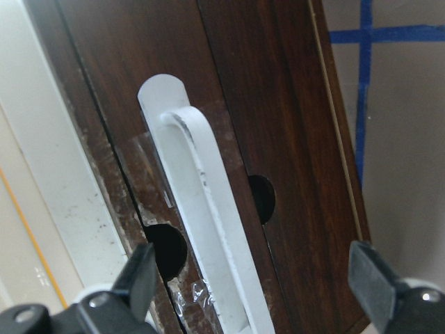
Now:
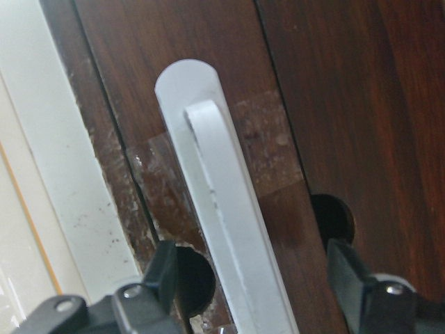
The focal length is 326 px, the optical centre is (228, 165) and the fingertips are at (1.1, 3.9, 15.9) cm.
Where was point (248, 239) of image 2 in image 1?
[228, 206]
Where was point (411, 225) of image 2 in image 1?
[307, 192]
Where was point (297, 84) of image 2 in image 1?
[236, 95]
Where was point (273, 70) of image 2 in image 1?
[220, 84]
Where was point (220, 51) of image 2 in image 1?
[184, 69]
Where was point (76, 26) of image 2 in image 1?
[67, 40]
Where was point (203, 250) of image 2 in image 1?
[177, 225]
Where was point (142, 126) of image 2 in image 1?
[127, 127]
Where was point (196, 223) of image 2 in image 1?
[172, 203]
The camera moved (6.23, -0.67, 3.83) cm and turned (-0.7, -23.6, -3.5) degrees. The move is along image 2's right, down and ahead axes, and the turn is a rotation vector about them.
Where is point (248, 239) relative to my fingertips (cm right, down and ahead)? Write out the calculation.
Match in image 1: (228, 206)
Lens distortion: small
Without the rotation = (228, 206) rotated by (0.7, 23.6, 3.5) degrees = (367, 210)
Parallax in x = 367 - 248 = 119 px
Pixels from centre = 367 - 228 = 139 px
Depth = (focal length * move right - pixels from centre * move ahead) / parallax = (326 * 6.23 - 139 * 3.83) / 119 = (2030.98 - 532.37) / 119 = 1498.61 / 119 = 12.6 cm
Right of the camera = (x - centre x) * depth / focal length = (248 - 228) * 12.6 / 326 = 0.8 cm
Down from the camera = (y - centre y) * depth / focal length = (239 - 165) * 12.6 / 326 = 2.9 cm
From the fingertips = (right, down, depth) - fingertips = (0.8, 2.9, 12.6) - (1.1, 3.9, 15.9) = (-0.3, -1.0, -3.3) cm
Is that point where the fingertips would close? maybe
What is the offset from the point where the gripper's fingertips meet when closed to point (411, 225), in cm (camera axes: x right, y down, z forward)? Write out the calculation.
Match in image 1: (307, 192)
Lens distortion: small
Without the rotation = (307, 192) rotated by (0.7, 23.6, 3.5) degrees = (473, 204)
Parallax in x = 473 - 411 = 62 px
Pixels from centre = 473 - 228 = 245 px
Depth = (focal length * move right - pixels from centre * move ahead) / parallax = (326 * 6.23 - 245 * 3.83) / 62 = (2030.98 - 938.35) / 62 = 1092.63 / 62 = 17.6 cm
Right of the camera = (x - centre x) * depth / focal length = (411 - 228) * 17.6 / 326 = 9.9 cm
Down from the camera = (y - centre y) * depth / focal length = (225 - 165) * 17.6 / 326 = 3.2 cm
From the fingertips = (right, down, depth) - fingertips = (9.9, 3.2, 17.6) - (1.1, 3.9, 15.9) = (8.8, -0.7, 1.7) cm
Is that point where the fingertips would close? no
